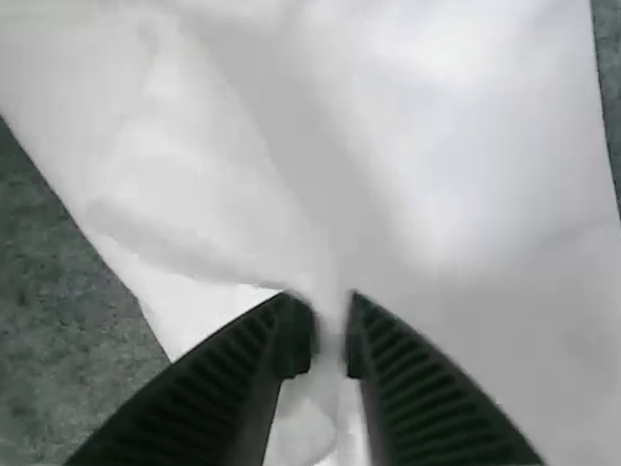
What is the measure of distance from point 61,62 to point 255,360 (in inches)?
3.34

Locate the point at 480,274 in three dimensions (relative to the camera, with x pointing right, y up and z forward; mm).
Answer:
(46, -11, 150)

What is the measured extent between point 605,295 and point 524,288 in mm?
26

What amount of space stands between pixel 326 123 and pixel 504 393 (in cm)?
9.4

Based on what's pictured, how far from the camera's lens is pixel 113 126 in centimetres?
14.1

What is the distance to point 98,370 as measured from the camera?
0.548ft

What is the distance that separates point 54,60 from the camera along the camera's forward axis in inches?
5.34

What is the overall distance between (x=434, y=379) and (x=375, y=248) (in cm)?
5.1

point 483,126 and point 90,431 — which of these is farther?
point 90,431

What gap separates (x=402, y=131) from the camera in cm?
14.3

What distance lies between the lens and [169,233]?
14.2cm

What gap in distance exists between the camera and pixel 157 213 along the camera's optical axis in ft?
0.461

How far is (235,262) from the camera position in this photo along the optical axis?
0.475ft

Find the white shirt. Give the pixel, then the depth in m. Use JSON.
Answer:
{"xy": [438, 104], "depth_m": 0.140}

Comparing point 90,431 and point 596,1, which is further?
point 90,431

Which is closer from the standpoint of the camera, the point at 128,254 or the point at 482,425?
the point at 482,425

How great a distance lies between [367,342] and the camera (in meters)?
0.114

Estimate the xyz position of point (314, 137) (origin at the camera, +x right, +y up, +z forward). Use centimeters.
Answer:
(0.1, 2.4, 14.1)
